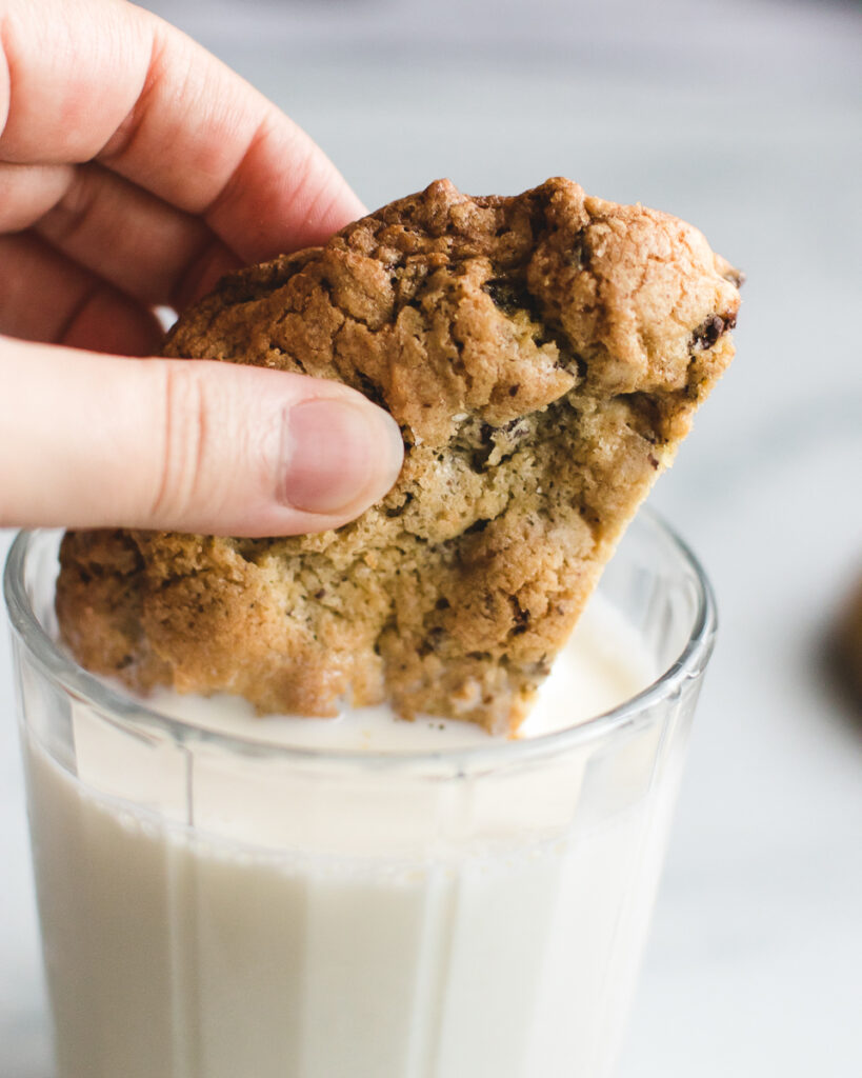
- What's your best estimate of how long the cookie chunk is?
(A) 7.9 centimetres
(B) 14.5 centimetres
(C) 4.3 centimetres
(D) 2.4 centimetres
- A
